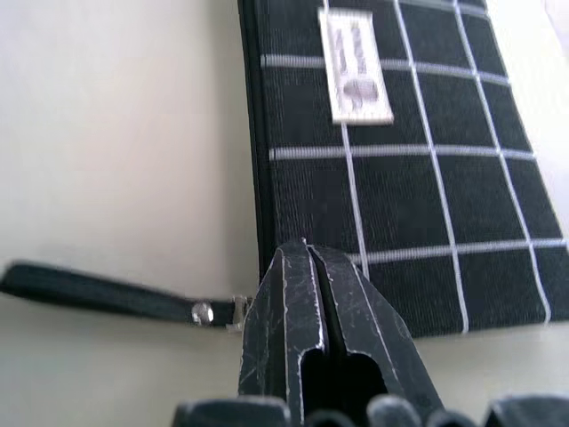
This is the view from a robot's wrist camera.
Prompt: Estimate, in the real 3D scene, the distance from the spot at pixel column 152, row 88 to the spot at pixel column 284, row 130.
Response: Approx. 2.3 in

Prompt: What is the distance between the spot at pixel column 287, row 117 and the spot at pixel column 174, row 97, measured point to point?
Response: Approx. 1.9 in

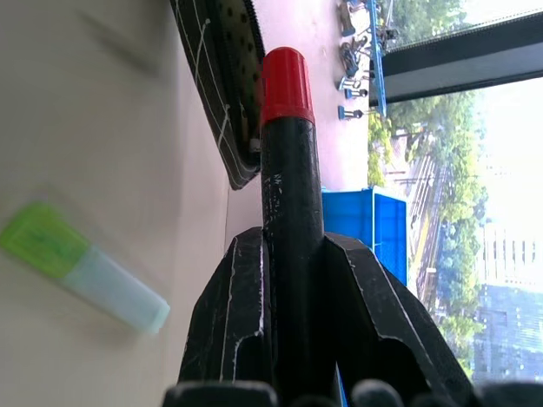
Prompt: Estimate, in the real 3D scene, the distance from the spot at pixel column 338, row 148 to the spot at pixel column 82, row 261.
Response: Approx. 16.2 in

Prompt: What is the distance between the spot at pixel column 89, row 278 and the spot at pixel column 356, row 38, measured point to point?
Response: Approx. 19.5 in

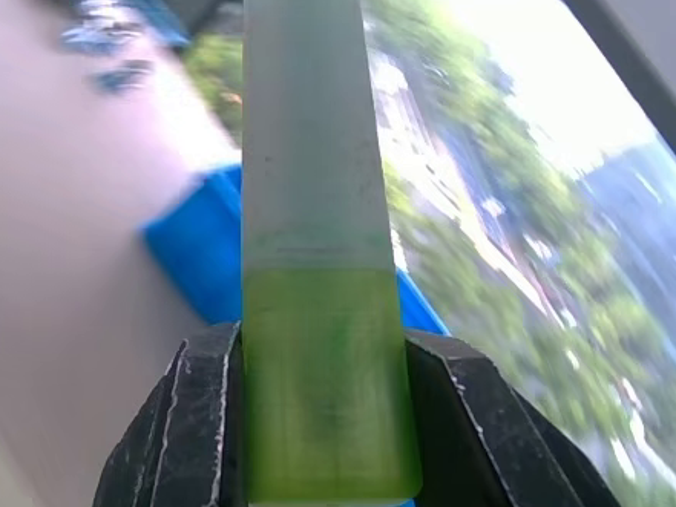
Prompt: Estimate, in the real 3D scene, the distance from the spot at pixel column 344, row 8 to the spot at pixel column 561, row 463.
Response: Approx. 3.6 in

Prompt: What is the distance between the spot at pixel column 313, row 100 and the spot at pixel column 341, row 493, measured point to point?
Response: Approx. 2.6 in

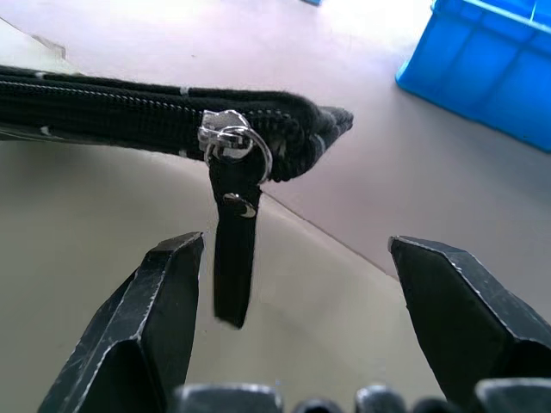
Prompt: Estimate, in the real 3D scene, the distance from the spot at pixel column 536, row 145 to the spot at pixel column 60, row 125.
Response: Approx. 12.2 in

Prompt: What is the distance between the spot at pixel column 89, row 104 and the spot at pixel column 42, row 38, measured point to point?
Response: Approx. 8.4 in

